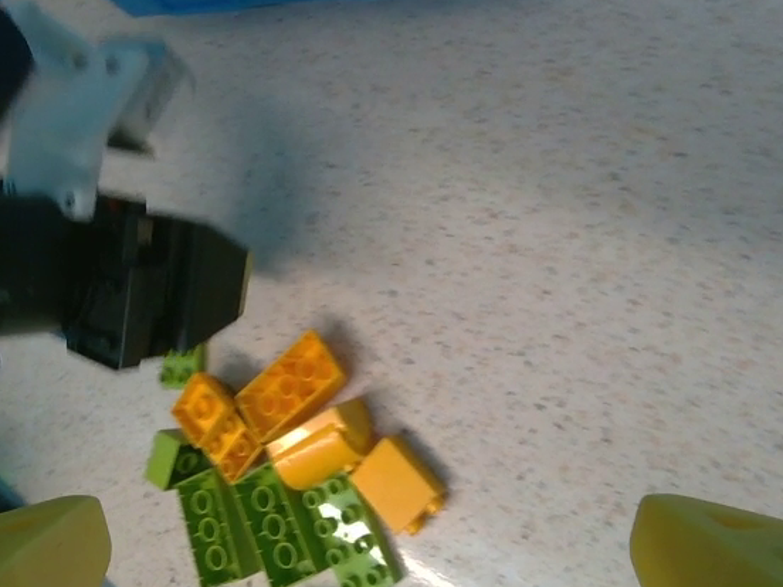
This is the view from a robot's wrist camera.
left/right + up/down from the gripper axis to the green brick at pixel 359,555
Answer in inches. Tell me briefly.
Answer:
Shift 0.1 inches to the left and 6.4 inches down.
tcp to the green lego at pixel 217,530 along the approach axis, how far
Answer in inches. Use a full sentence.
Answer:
Along the gripper's pointing direction, the green lego at pixel 217,530 lies ahead of the fingertips by 6.4 inches.
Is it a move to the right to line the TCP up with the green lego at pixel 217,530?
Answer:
no
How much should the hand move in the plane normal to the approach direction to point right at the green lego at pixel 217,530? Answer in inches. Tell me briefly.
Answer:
Move 3.3 inches to the left and 7.0 inches down.
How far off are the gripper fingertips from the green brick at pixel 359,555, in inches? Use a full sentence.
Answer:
Measured at the fingertips, my distance to the green brick at pixel 359,555 is 8.2 inches.
